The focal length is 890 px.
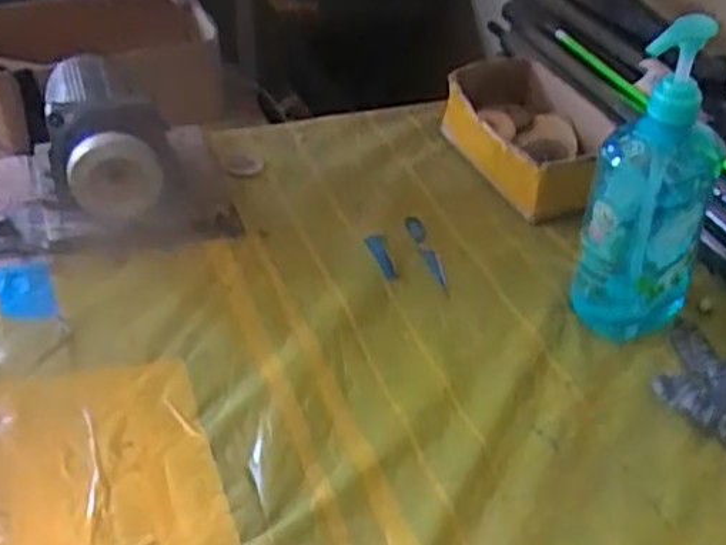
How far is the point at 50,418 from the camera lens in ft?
2.09

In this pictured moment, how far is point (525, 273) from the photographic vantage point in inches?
31.38

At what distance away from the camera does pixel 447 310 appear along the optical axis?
74.6cm

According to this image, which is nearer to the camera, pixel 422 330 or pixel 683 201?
pixel 683 201

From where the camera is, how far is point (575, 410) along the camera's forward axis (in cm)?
66.1

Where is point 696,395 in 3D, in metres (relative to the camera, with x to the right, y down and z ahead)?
(0.249, 0.092, 0.649)

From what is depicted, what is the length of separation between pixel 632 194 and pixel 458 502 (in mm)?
275

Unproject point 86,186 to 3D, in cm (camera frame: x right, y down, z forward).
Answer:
(-23.6, -7.3, 78.6)

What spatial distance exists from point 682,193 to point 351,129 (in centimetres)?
40.8

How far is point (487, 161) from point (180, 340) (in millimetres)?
350

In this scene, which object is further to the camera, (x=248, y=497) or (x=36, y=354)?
(x=36, y=354)

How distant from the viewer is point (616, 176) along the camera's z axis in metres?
0.67

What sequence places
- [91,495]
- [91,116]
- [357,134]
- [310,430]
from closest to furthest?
[91,495] < [310,430] < [91,116] < [357,134]

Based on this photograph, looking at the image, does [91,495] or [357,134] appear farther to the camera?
[357,134]

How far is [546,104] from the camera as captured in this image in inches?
39.36

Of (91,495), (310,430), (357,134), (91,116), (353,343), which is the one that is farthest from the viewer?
(357,134)

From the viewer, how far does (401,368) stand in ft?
2.27

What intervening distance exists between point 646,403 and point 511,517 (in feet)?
0.51

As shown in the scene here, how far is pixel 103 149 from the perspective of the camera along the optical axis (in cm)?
76.0

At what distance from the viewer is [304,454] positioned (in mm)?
626

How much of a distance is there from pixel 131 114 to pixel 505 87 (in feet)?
1.38

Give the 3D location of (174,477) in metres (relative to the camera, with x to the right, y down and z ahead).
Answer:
(-0.127, 0.138, 0.607)

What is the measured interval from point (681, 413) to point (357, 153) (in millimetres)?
439
